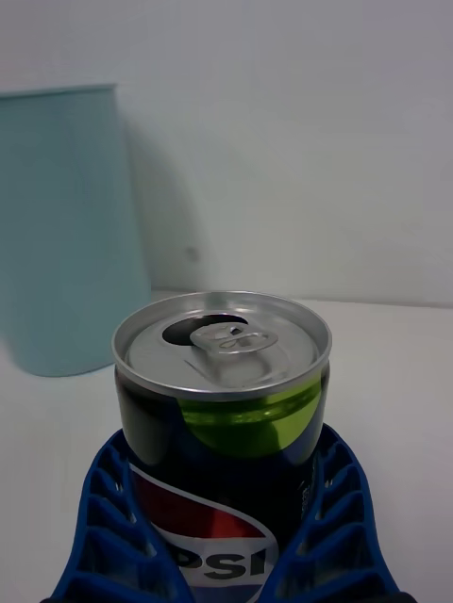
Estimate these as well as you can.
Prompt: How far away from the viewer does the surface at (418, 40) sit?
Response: 0.278 m.

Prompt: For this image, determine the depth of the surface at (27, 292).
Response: 0.284 m.

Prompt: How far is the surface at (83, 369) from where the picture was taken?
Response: 0.328 m.

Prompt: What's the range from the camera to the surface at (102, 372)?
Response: 0.328 m.

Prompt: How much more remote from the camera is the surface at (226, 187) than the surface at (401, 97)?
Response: 0.076 m.

